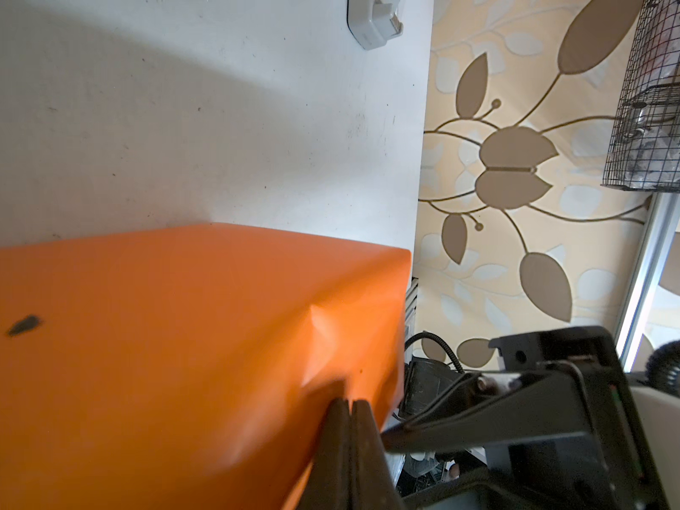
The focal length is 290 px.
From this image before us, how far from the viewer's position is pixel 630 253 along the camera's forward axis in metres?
0.49

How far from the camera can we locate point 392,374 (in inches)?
5.21

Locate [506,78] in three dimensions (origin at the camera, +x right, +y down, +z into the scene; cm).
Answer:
(32.0, -31.6, 52.9)

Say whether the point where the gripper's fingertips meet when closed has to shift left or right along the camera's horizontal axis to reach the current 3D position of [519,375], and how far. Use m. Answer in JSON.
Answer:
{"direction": "right", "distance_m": 0.084}

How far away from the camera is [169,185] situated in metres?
0.16

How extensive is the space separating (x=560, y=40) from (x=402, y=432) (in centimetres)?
65.7

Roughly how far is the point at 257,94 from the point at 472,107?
0.52 meters

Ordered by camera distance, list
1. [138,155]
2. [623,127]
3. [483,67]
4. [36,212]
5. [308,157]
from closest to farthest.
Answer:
[36,212] → [138,155] → [308,157] → [623,127] → [483,67]

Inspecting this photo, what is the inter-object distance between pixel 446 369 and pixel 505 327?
1.023 ft

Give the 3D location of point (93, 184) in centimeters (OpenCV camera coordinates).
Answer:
(-11.2, -3.0, 13.4)

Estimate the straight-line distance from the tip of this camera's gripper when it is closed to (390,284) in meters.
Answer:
0.05

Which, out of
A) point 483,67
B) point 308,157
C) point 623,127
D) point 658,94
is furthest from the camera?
point 483,67

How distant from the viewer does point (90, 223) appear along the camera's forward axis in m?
0.14

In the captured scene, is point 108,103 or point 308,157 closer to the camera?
point 108,103

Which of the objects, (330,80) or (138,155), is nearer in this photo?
(138,155)

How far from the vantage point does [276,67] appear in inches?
8.49

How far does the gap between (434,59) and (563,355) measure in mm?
625

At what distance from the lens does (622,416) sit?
115 millimetres

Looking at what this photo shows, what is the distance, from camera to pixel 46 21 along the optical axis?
11.5cm

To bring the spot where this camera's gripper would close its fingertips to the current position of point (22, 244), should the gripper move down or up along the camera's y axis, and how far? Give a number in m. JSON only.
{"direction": "up", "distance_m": 0.055}

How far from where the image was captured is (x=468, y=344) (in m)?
0.69

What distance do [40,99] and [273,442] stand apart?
0.491 feet

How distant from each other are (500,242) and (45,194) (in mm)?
668

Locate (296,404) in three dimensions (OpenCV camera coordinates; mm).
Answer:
(-11, 38, 77)

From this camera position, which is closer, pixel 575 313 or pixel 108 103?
pixel 108 103

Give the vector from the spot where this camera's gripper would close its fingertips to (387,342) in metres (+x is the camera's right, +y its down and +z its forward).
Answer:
(0.018, -0.015, 0.030)

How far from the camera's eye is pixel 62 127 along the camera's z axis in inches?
4.84
